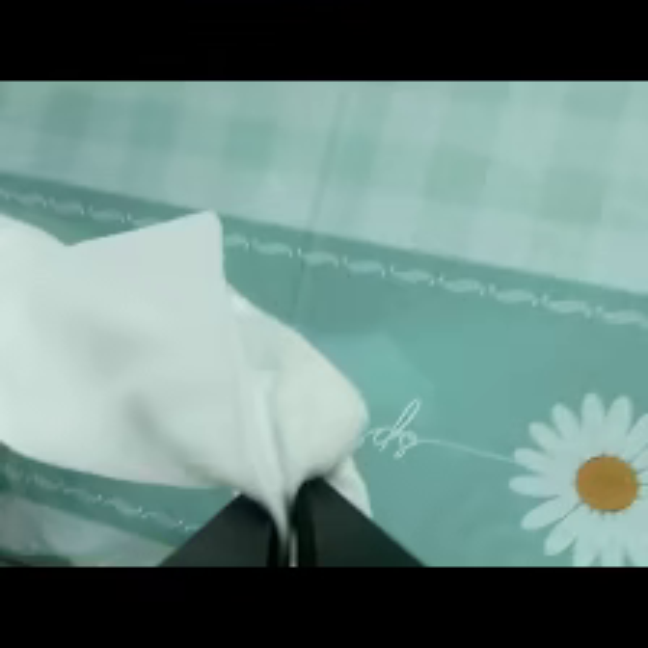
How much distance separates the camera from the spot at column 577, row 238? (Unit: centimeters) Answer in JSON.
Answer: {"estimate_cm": 46}
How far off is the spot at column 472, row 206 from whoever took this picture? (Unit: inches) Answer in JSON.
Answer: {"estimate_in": 19}
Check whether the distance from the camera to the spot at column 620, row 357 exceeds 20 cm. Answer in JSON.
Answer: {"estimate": true}
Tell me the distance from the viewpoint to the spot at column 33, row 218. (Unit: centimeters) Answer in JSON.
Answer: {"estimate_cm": 54}
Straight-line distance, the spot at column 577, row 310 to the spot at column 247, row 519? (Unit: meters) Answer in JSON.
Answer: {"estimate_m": 0.37}
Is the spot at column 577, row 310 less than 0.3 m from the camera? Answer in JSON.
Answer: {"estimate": false}
